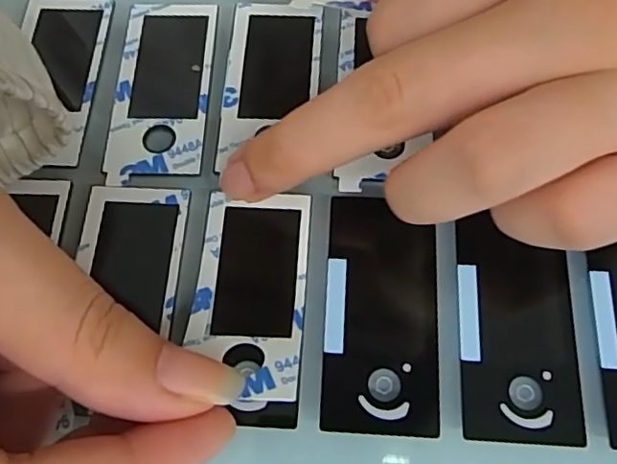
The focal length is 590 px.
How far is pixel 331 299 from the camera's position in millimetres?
148

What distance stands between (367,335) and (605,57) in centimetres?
7.9

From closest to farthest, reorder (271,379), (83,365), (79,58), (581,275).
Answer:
(83,365) < (271,379) < (581,275) < (79,58)

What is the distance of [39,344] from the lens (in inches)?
4.10

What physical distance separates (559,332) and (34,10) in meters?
0.179

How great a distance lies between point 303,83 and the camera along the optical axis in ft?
0.565

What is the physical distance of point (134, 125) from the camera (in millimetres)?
168

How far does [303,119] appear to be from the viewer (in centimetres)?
13.4

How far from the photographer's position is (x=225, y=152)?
164 mm

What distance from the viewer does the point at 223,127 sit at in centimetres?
16.8

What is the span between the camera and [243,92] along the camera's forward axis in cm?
17.2

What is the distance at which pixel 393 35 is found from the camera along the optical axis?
132 millimetres

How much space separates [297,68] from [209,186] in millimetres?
45

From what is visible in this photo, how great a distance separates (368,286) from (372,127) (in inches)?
1.67

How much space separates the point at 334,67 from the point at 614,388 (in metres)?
0.112

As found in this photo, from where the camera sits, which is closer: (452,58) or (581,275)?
(452,58)

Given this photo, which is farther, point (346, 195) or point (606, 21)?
point (346, 195)

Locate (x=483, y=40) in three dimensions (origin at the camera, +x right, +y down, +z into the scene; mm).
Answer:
(35, -38, 117)

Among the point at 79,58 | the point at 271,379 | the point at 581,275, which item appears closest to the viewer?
the point at 271,379

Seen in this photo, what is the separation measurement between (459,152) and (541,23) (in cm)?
3.1

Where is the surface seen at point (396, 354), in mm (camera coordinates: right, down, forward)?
(21, 29, 142)

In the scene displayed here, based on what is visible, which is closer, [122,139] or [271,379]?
[271,379]

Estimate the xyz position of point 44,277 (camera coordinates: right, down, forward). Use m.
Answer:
(-0.047, 0.008, 0.106)
